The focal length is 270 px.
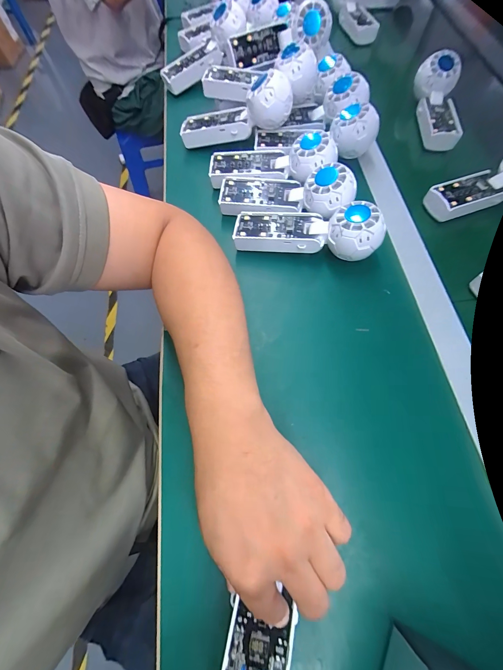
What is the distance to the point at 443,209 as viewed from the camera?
0.361m

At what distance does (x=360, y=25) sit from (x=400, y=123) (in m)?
0.238

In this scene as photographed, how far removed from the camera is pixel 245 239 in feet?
1.088

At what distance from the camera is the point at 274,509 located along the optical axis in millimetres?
165

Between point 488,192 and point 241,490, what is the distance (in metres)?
0.473

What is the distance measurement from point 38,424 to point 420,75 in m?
0.719

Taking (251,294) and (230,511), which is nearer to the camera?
(230,511)

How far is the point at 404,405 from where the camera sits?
0.916ft

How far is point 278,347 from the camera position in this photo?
0.308 m

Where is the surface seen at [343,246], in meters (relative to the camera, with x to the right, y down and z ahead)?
(0.104, -0.100, 0.307)

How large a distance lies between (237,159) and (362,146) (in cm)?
17.4

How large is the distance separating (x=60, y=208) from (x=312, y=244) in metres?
0.244

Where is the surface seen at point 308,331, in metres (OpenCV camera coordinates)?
(0.066, -0.004, 0.315)

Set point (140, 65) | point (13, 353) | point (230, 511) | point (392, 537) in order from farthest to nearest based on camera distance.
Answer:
1. point (140, 65)
2. point (392, 537)
3. point (13, 353)
4. point (230, 511)

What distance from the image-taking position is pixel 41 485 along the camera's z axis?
20.7 cm

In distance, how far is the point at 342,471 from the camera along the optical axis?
27.5 cm

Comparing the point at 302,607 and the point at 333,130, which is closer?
the point at 302,607

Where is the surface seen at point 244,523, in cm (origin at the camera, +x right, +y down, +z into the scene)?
(-0.4, 11.0, 15.9)

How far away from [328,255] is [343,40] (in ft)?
1.967

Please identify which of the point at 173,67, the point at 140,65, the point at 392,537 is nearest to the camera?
the point at 392,537

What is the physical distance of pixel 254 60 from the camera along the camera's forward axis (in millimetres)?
438

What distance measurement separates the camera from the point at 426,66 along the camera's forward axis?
17.47 inches

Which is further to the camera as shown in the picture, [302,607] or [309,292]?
[309,292]
